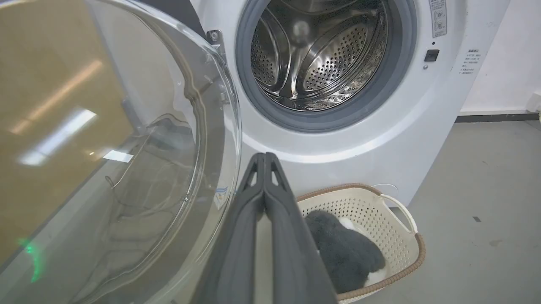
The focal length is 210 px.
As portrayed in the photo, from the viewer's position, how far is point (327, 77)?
30.53 inches

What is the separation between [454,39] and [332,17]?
0.408 metres

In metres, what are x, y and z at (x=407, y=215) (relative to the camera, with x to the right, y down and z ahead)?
(0.316, 0.158, 0.463)

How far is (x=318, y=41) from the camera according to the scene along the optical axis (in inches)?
28.11

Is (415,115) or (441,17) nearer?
(441,17)

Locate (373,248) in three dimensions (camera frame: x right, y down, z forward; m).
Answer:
(0.234, 0.228, 0.456)

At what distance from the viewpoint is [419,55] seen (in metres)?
0.386

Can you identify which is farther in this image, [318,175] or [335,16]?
[335,16]

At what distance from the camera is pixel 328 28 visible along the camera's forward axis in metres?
0.689

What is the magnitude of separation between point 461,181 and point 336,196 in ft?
1.801

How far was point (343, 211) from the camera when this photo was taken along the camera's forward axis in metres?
0.615

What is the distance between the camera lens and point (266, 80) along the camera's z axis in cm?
80.1

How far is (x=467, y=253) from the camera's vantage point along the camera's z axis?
1.762 ft

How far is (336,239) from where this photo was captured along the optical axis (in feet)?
1.587

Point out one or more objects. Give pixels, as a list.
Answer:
- glass (127, 168)

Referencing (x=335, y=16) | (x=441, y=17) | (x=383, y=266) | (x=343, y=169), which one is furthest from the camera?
(x=335, y=16)

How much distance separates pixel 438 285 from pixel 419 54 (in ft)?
1.797

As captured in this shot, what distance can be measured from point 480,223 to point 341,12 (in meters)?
0.798
